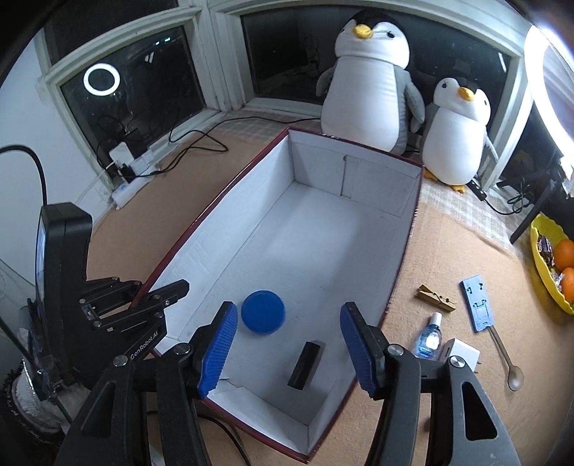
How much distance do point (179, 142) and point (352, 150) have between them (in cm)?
46.9

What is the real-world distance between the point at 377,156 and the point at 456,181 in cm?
21.4

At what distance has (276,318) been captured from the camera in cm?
22.9

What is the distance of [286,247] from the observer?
29.2 cm

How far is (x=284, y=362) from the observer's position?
217mm

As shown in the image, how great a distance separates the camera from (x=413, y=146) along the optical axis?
400 millimetres

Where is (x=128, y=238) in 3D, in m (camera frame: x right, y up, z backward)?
(-0.299, 0.020, -0.336)

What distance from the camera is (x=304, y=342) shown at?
0.744 ft

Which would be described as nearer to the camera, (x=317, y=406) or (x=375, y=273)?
(x=317, y=406)

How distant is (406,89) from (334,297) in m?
0.359

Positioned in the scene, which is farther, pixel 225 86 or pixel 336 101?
pixel 225 86

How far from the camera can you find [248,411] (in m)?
0.139

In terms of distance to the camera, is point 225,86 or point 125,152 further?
point 225,86

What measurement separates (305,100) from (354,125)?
262mm

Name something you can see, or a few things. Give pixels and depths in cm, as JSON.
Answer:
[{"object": "box", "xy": [372, 257], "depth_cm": 27.4}]

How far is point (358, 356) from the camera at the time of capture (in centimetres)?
8.2

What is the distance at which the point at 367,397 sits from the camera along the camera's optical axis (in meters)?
0.187

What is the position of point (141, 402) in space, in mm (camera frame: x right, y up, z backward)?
(-56, -59, -56)
